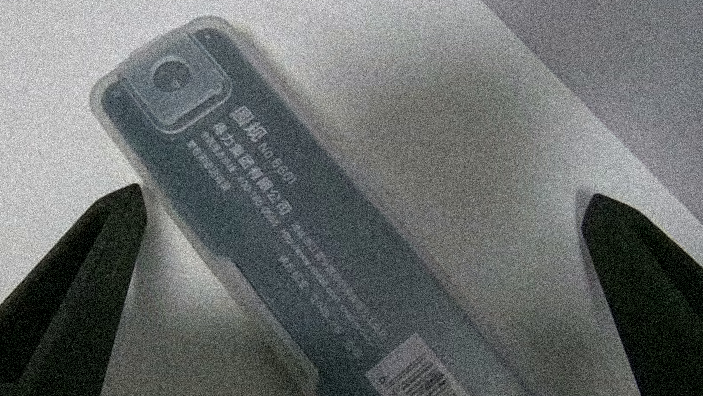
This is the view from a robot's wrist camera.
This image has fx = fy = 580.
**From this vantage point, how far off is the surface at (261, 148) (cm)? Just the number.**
11.5

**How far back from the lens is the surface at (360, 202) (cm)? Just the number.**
11.2

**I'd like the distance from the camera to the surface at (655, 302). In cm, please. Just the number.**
9.8

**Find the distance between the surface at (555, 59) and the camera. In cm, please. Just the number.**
15.8

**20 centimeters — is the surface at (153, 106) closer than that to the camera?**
yes

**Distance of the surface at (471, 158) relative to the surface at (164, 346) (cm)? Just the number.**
8.9

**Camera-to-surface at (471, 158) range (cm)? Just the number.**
15.4

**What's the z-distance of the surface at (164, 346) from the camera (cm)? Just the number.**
12.2

